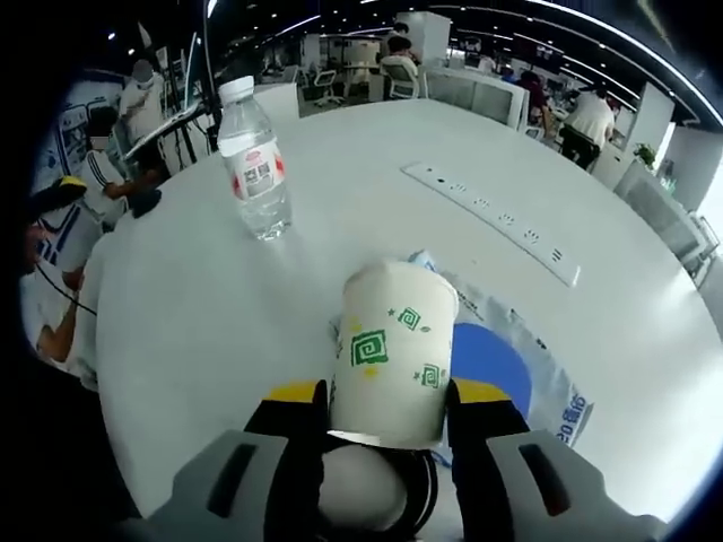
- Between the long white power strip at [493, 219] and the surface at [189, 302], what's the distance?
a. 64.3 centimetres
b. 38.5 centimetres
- b
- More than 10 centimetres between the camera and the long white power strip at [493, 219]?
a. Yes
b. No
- a
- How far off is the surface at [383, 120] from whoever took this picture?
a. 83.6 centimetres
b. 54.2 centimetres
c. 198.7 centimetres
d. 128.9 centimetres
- b
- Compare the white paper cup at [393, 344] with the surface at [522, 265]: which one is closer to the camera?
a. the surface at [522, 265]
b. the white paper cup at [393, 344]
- b
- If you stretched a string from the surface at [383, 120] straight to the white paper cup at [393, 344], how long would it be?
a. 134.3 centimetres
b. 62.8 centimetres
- b
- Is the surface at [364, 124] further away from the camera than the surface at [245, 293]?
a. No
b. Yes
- b
